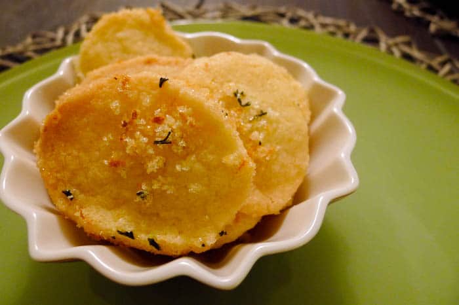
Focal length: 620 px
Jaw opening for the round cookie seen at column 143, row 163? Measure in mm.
Roughly 62 millimetres.

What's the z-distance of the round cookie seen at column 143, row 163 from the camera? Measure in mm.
Roughly 179 millimetres.

